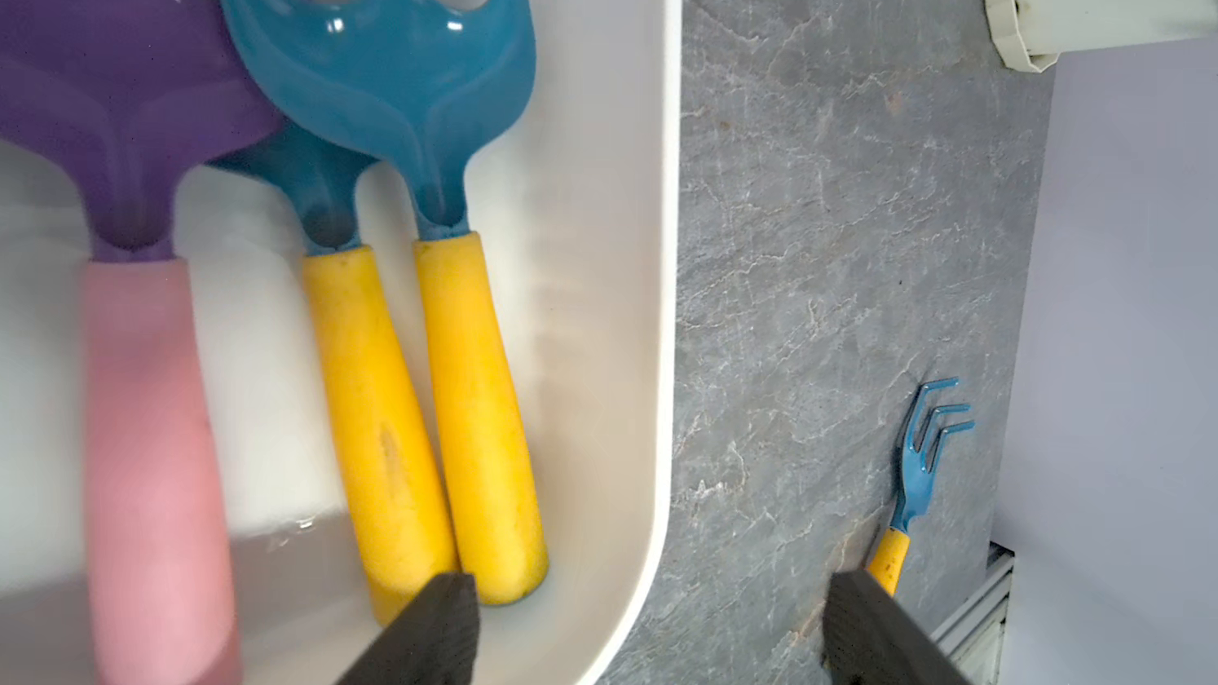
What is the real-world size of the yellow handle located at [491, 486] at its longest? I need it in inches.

It's about 3.9 in long.

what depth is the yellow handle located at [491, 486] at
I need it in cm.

Maybe 15.6 cm.

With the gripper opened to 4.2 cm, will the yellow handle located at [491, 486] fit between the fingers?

Yes

